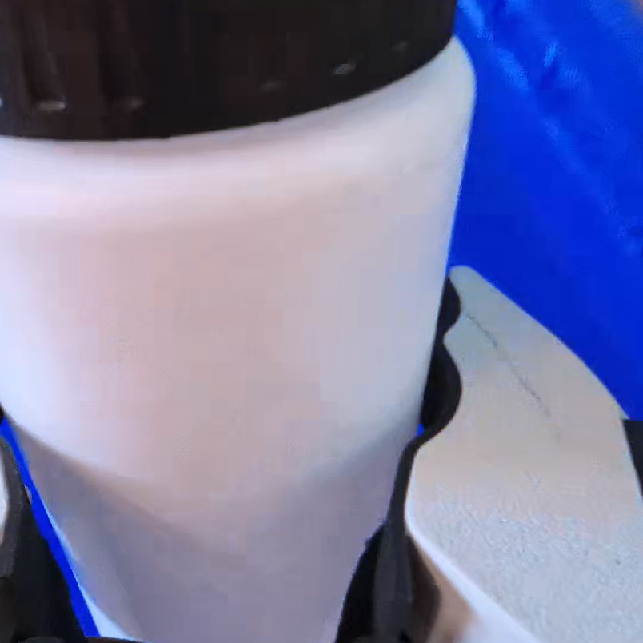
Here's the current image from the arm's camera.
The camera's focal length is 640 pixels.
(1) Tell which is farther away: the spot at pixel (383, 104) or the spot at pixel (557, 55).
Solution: the spot at pixel (557, 55)
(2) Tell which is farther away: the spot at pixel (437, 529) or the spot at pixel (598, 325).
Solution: the spot at pixel (598, 325)
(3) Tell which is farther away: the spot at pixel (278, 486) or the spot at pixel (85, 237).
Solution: the spot at pixel (278, 486)
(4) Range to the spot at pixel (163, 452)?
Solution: 0.076 m
